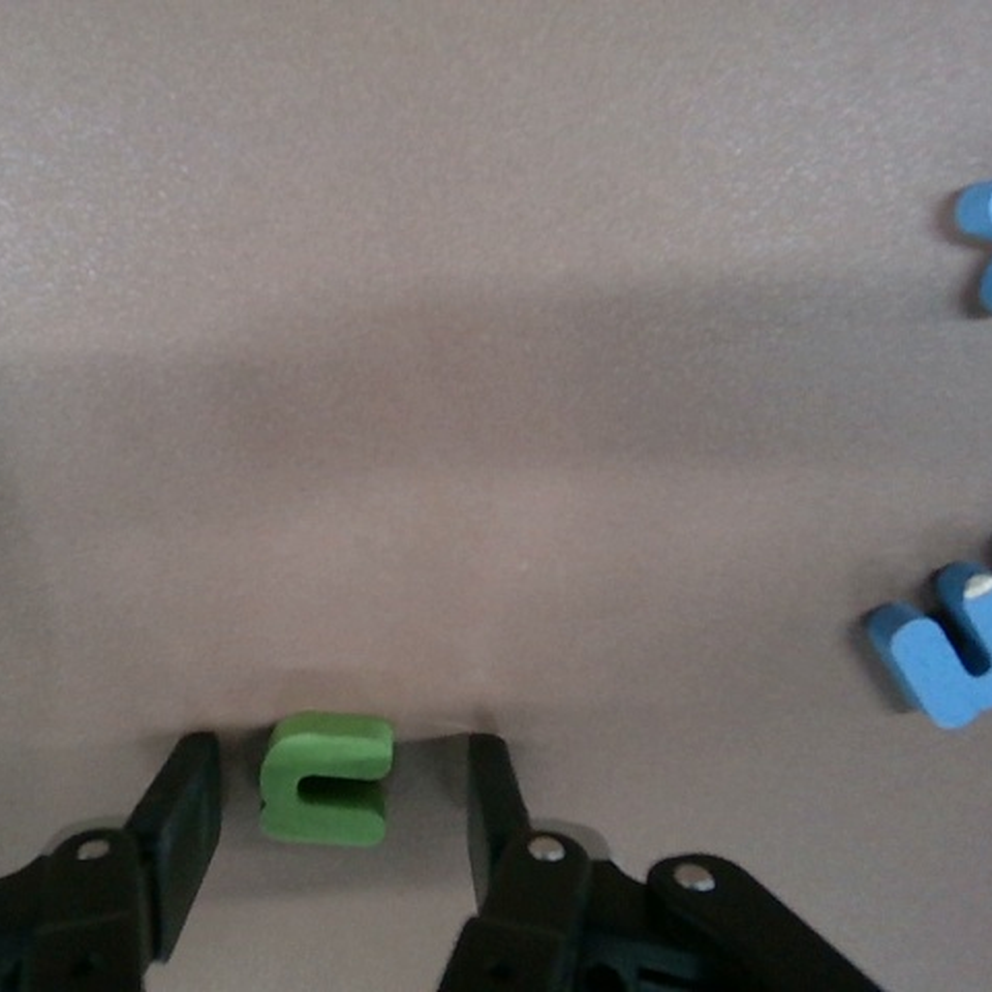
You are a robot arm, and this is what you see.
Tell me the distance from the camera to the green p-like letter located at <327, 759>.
144 mm
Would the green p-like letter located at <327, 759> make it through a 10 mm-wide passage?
No
